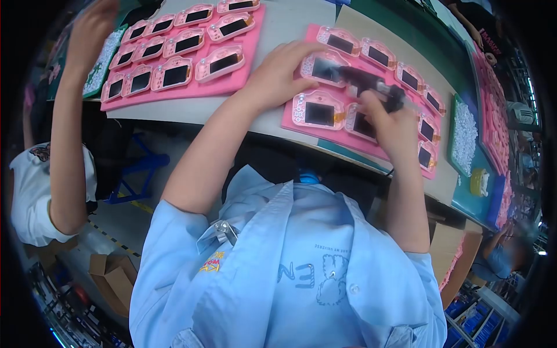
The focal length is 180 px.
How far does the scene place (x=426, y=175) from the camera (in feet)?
0.98

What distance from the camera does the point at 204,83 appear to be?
0.788ft

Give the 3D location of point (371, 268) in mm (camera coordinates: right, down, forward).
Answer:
(97, 94, 160)

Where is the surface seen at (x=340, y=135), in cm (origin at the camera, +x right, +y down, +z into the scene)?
(9.6, -7.7, 27.3)

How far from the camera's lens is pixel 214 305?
0.11 m

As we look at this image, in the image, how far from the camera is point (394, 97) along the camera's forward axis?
165 millimetres

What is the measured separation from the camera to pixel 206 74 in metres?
0.23

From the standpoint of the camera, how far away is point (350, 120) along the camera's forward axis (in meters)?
0.27

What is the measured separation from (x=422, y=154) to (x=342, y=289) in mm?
325

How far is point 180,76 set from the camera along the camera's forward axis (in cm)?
22.9

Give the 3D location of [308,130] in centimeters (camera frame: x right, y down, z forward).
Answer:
(4.1, -8.1, 26.7)

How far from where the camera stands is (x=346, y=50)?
24.2 cm

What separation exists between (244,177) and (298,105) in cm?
23.6

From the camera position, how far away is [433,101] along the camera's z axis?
27.6 cm
